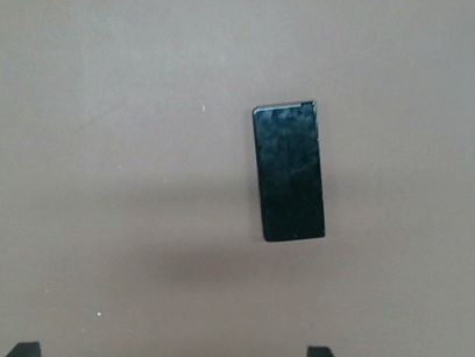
To fit around the phone, the fingers should spread 0.070m.
Judging from the image, the phone is about 0.156m long.
